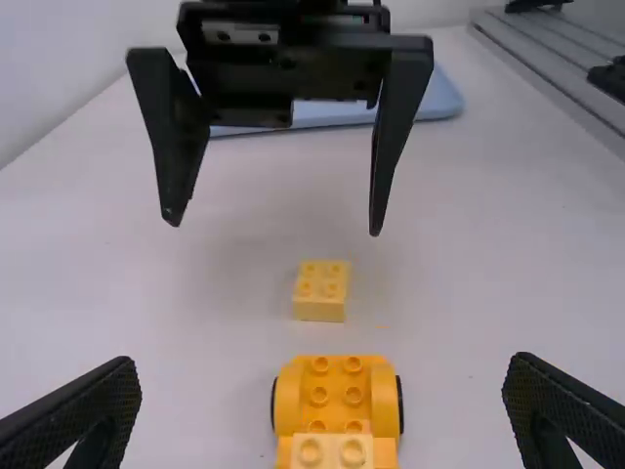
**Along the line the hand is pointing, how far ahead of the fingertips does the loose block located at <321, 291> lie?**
~12.5 cm

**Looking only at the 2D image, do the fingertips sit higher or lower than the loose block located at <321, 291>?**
lower

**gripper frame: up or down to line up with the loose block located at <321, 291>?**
down

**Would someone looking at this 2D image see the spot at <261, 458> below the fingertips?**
yep

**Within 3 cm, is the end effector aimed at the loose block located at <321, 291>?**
nope

